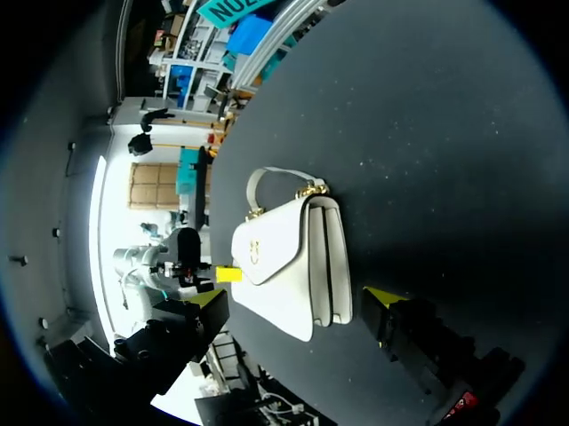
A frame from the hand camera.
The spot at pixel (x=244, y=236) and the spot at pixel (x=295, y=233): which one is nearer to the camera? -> spot at pixel (x=295, y=233)
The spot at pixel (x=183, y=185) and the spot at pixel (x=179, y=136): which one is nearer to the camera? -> spot at pixel (x=183, y=185)
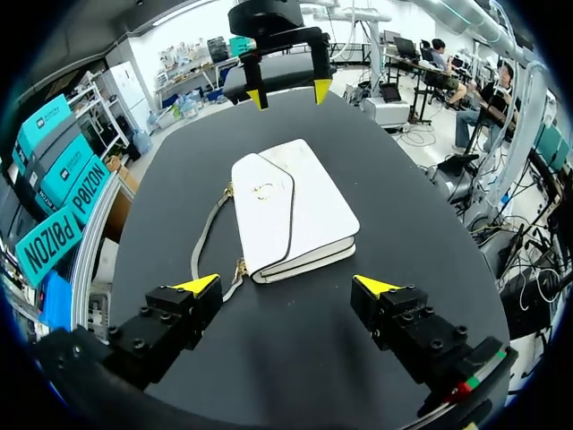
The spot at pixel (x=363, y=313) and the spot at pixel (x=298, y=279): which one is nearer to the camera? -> spot at pixel (x=363, y=313)
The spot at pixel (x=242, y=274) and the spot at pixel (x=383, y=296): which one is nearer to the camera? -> spot at pixel (x=383, y=296)
